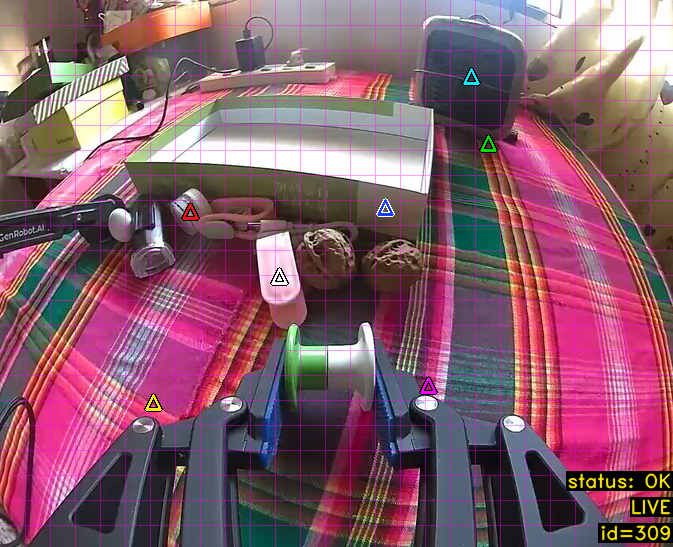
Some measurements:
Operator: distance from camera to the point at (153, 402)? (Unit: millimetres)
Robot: Roughly 109 mm
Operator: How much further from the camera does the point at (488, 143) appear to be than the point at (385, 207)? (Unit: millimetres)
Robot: Roughly 108 mm
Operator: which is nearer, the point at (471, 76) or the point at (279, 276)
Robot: The point at (279, 276)
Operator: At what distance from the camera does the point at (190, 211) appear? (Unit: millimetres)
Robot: Roughly 162 mm
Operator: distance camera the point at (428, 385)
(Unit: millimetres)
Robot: Roughly 118 mm
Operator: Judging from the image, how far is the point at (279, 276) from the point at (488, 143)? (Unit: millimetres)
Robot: Roughly 275 mm
